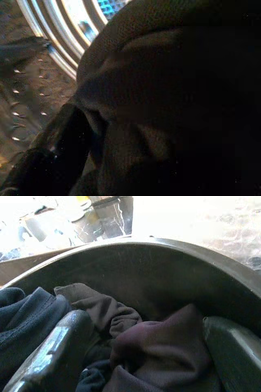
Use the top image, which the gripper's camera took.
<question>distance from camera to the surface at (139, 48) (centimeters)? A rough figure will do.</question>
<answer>Maybe 6 centimeters.</answer>
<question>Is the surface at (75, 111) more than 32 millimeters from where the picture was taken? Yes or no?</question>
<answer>yes</answer>
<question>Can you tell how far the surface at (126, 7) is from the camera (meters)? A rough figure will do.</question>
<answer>That's 0.06 meters.</answer>
